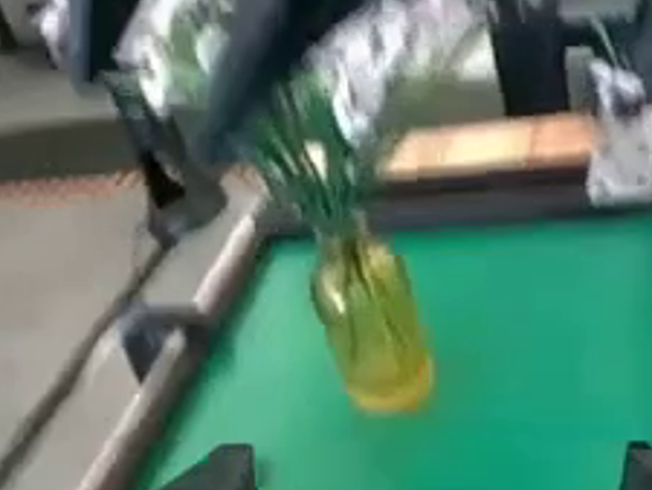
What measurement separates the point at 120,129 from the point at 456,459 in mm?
3116

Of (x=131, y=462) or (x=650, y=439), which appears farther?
(x=131, y=462)

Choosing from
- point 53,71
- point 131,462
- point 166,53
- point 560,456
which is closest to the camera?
point 166,53

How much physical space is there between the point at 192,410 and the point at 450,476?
0.211 meters

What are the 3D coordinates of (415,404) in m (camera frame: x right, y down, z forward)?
(0.060, 0.107, 0.619)

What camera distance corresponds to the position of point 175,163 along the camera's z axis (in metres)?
2.731

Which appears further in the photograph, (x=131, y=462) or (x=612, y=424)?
(x=131, y=462)

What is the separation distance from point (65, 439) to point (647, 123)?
1.665 m

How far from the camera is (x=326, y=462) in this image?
1.957 ft

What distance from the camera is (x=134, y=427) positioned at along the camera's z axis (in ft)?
2.140

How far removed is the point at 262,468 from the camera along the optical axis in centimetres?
60.8

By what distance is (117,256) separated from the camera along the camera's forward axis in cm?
273.9

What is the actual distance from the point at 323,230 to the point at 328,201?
2.5 cm

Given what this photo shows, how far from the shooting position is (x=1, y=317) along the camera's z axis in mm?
2633

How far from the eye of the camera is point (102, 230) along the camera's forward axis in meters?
2.905

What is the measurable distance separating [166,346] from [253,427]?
0.127 metres

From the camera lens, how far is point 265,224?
84.3cm

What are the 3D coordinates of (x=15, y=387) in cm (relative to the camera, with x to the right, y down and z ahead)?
(-76.8, 35.5, 232.8)

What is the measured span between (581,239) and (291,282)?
0.775 ft

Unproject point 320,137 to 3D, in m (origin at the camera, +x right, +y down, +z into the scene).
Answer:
(-0.003, -0.056, 0.507)

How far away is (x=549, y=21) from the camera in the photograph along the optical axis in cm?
98.2

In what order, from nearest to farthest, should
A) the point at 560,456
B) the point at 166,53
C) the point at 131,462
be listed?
1. the point at 166,53
2. the point at 560,456
3. the point at 131,462

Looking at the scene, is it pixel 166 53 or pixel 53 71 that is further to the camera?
pixel 53 71
